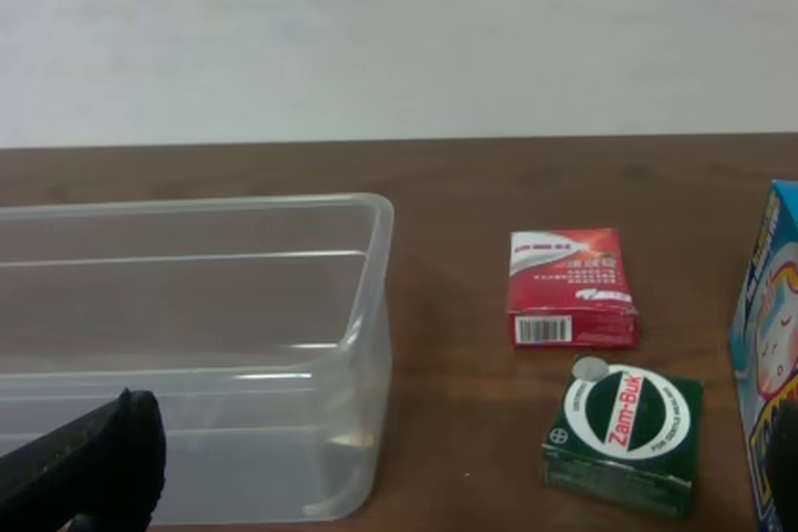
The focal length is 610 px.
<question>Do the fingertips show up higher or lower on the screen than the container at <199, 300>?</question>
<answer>lower</answer>
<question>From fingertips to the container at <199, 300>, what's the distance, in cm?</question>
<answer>30.0 centimetres</answer>
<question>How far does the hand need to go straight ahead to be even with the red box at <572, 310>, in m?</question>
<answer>0.210 metres</answer>
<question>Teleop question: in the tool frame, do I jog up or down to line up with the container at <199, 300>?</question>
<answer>down</answer>
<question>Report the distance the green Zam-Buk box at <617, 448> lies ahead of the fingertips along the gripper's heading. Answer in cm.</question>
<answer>12.4 centimetres</answer>
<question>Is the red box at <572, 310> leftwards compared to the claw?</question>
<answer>no</answer>
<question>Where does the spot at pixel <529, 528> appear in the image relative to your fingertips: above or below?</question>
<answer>below</answer>
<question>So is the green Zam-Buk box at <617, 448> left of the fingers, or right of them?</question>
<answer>right</answer>
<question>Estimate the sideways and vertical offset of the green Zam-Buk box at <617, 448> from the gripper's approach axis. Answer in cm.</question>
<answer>6.4 centimetres right, 12.4 centimetres down</answer>
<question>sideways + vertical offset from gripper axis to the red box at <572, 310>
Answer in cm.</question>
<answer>5.7 centimetres right, 10.9 centimetres down</answer>
